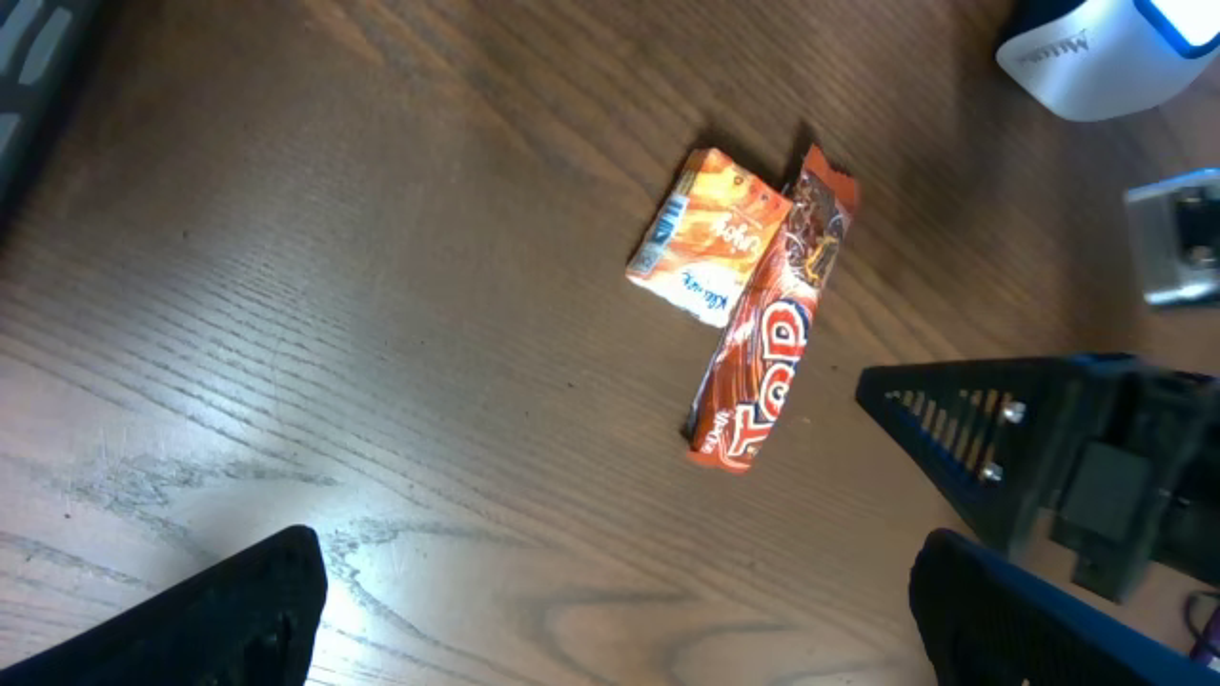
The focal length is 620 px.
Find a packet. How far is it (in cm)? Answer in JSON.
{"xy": [752, 370], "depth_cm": 32.8}
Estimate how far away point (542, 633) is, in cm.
35.3
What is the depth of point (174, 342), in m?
0.261
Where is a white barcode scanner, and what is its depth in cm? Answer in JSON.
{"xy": [1102, 56], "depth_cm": 32.0}
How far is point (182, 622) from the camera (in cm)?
6.9
